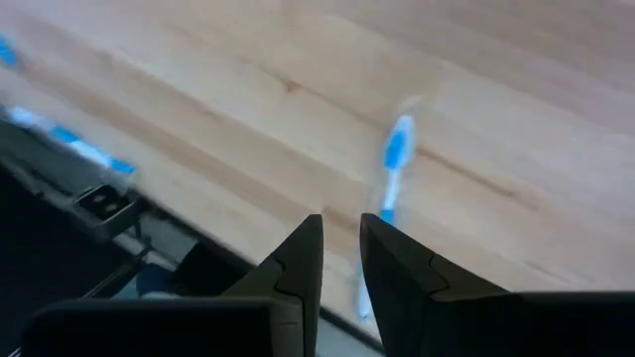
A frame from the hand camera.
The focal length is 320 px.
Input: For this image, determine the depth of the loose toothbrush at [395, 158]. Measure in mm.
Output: Somewhere near 180 mm.
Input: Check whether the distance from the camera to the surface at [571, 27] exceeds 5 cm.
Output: yep
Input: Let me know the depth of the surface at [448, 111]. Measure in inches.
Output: 6.7 in, roughly.
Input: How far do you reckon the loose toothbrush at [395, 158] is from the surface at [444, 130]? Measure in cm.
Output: The distance is about 3.0 cm.
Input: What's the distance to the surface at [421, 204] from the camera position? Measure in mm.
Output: Somewhere near 204 mm.
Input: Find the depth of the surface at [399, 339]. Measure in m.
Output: 0.077 m from the camera.
